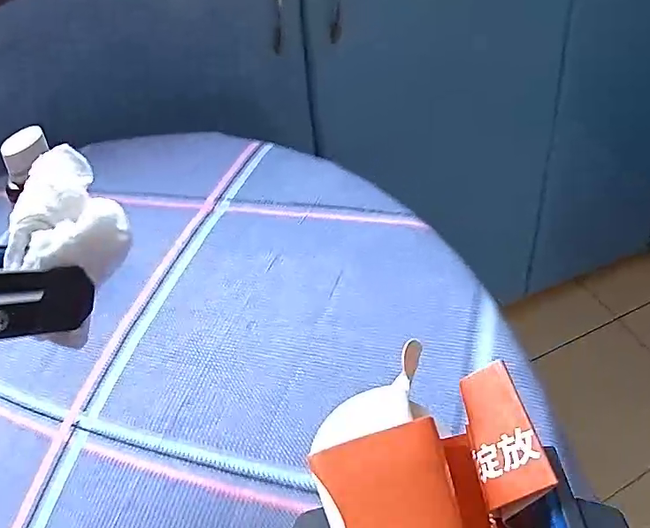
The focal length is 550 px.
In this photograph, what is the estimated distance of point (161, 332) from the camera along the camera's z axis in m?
0.253

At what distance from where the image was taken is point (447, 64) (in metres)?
0.641

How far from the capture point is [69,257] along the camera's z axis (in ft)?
0.497

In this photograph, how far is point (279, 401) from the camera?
0.214m

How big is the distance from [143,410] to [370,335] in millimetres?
105

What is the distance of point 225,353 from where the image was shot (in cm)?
23.7

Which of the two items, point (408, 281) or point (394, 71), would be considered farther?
point (394, 71)

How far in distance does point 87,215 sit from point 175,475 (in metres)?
0.102

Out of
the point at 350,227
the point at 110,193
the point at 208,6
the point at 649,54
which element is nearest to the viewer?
the point at 350,227

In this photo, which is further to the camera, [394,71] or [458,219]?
[458,219]

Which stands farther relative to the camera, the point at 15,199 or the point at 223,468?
the point at 15,199

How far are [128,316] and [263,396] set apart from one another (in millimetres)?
94

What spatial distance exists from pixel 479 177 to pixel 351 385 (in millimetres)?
627

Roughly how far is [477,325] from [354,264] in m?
0.071

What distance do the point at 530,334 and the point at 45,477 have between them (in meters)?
0.936

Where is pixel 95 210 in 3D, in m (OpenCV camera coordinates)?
(-0.073, -0.018, 0.161)

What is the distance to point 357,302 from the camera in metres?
0.249

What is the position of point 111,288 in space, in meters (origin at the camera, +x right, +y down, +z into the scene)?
(-0.119, 0.011, 0.284)

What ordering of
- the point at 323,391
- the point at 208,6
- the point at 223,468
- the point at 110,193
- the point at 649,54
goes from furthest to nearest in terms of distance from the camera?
the point at 649,54
the point at 208,6
the point at 110,193
the point at 323,391
the point at 223,468

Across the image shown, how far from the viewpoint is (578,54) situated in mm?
692

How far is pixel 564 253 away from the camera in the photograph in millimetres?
971

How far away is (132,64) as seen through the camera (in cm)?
51.1

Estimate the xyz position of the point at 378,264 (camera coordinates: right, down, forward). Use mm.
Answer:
(26, 0, 267)
